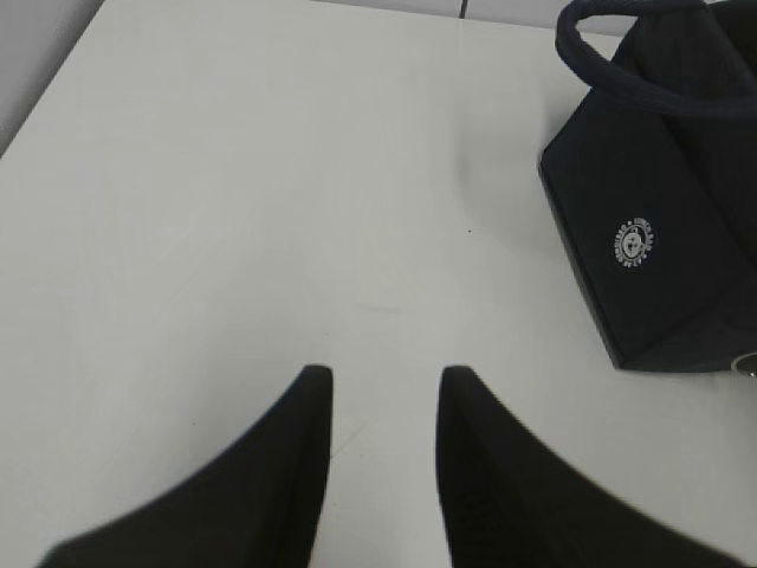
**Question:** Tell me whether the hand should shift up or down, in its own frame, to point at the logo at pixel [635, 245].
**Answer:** down

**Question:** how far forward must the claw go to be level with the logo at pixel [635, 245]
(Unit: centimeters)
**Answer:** 26.1

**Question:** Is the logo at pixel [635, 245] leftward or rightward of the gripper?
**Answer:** right

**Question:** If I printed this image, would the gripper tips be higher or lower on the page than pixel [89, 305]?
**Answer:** lower

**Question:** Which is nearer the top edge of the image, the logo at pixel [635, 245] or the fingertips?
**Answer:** the logo at pixel [635, 245]

